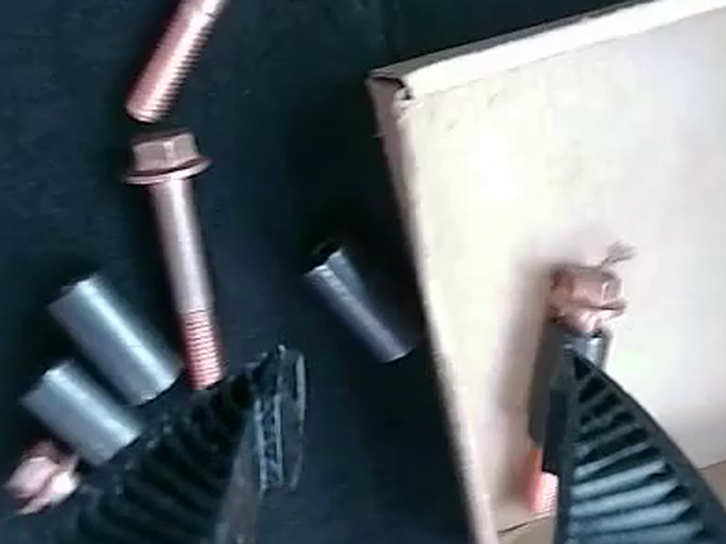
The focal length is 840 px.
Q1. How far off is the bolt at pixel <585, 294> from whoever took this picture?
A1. 23.5 cm.

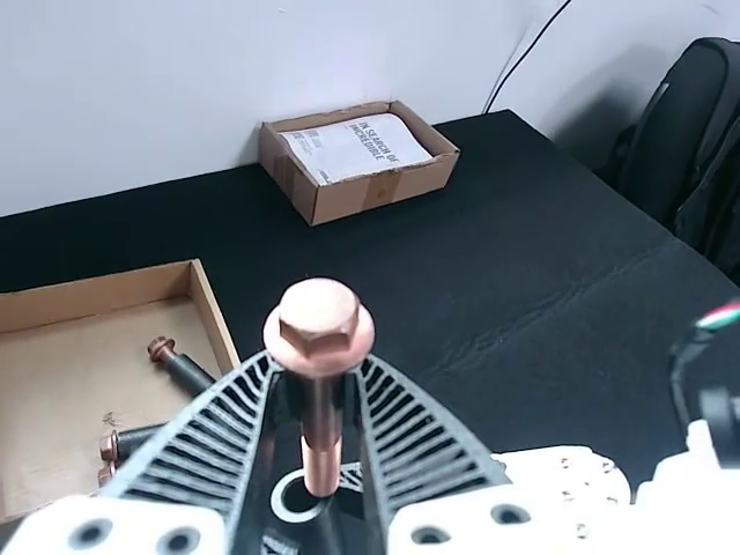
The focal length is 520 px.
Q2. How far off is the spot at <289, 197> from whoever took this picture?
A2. 63.7 cm.

